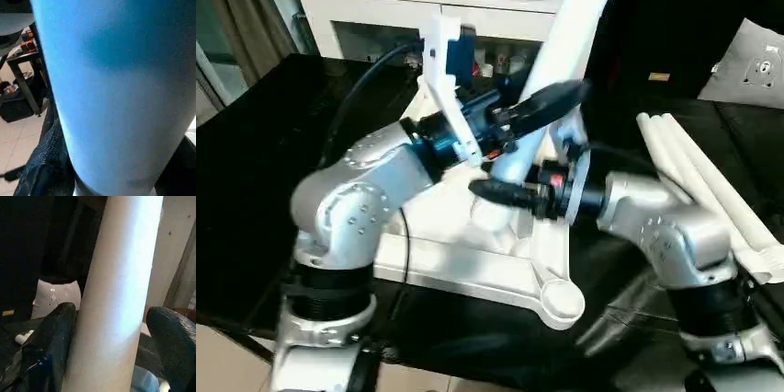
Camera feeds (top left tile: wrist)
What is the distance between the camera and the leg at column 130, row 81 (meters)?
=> 0.038m.
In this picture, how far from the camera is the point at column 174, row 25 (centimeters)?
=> 3.1cm.
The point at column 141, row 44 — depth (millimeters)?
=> 34mm.
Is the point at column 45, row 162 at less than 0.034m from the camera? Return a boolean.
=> False
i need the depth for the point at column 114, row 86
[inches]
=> 1.5in.
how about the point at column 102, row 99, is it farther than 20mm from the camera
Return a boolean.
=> True
